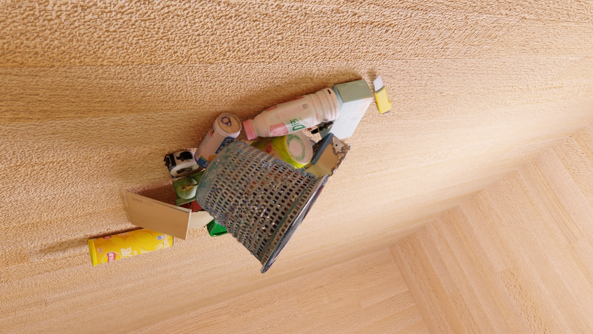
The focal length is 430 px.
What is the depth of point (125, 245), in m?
1.130
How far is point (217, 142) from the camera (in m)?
0.835
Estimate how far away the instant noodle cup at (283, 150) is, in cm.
93.3
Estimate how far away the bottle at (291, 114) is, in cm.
86.8
